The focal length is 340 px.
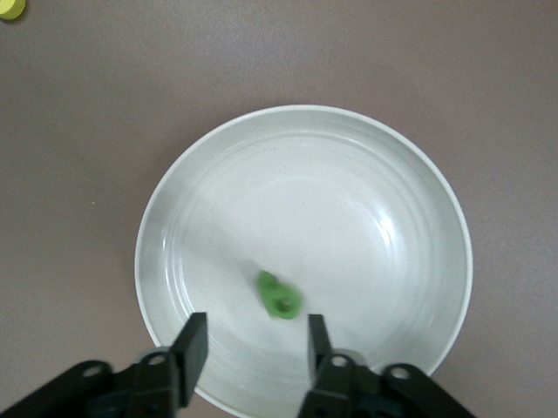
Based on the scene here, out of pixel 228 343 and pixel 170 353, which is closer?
pixel 170 353

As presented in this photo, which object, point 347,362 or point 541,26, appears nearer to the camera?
point 347,362

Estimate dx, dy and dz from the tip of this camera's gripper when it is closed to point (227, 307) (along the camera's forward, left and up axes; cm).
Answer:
(6.1, 2.5, -0.5)

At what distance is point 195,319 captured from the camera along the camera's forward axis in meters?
0.150

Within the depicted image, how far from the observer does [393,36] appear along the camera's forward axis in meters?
0.203

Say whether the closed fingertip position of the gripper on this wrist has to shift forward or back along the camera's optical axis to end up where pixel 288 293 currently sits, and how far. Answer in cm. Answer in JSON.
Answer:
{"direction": "forward", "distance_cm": 5.5}

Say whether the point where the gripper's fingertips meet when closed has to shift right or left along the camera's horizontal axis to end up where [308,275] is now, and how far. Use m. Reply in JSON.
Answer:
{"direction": "right", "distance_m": 0.028}

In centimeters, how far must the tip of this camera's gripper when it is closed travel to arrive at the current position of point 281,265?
6.2

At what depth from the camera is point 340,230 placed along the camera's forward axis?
21.4cm

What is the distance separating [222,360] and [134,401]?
148mm

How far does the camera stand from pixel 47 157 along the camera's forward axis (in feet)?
0.730

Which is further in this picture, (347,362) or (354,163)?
(354,163)

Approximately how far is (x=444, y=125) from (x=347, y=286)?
11.8cm

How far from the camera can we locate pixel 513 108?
20.5 centimetres

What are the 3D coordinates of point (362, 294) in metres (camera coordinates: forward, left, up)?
(0.219, -0.053, -0.055)

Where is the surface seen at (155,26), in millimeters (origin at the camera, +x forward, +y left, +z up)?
(208, 78, 115)

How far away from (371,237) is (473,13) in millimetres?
147

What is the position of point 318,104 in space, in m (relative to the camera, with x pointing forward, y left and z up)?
(0.210, -0.023, 0.066)

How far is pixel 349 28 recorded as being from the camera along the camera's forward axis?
0.203 m

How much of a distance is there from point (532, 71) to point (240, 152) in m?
0.183

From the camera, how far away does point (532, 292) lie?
0.219 meters

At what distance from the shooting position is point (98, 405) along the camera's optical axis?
0.329 ft

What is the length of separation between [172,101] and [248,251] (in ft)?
0.353

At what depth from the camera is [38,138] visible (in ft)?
0.725

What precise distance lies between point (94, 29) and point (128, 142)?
73 mm
